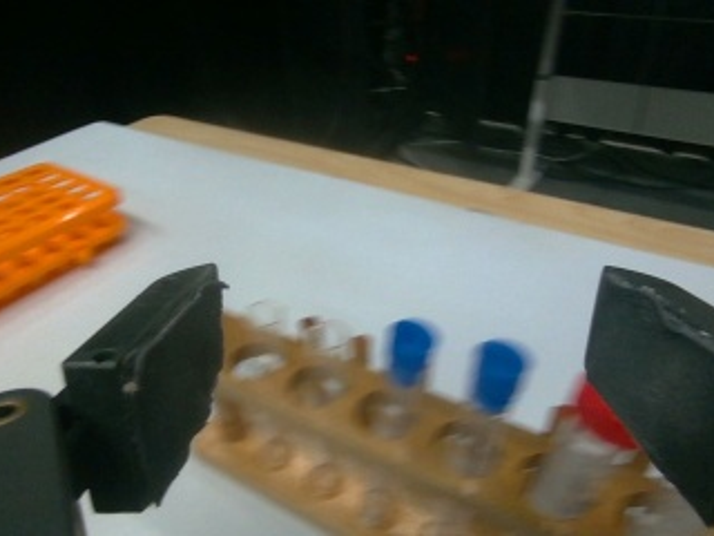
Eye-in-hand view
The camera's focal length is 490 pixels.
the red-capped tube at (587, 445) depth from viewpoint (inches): 4.9
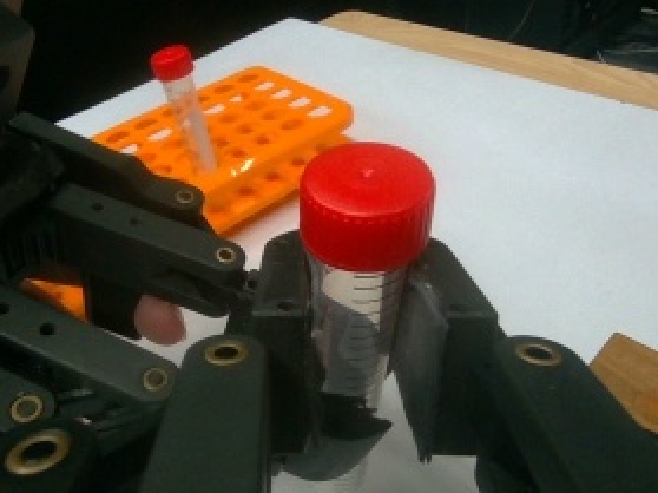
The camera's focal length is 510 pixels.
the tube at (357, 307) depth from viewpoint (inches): 3.0
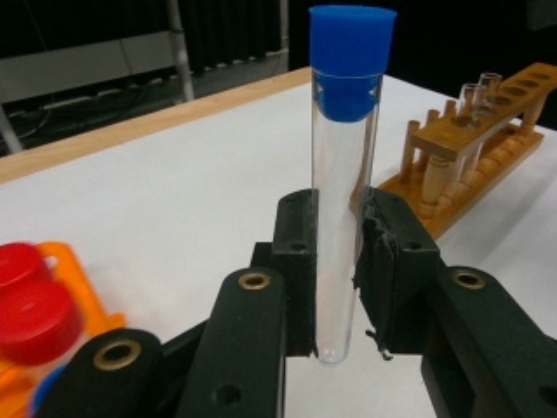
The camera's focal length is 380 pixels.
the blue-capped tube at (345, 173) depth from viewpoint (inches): 2.9
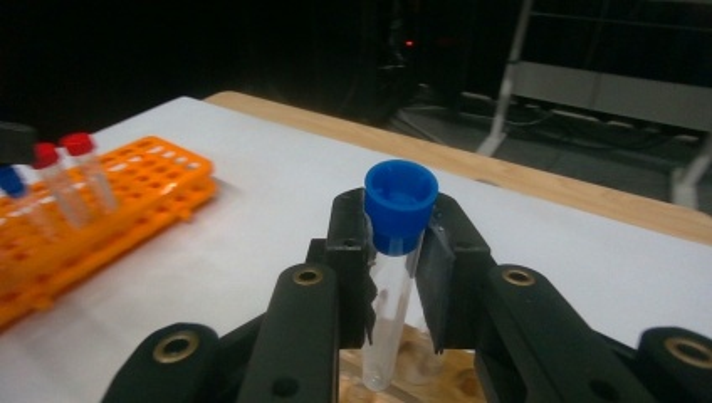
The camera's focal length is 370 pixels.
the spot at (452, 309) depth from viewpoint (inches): 3.0
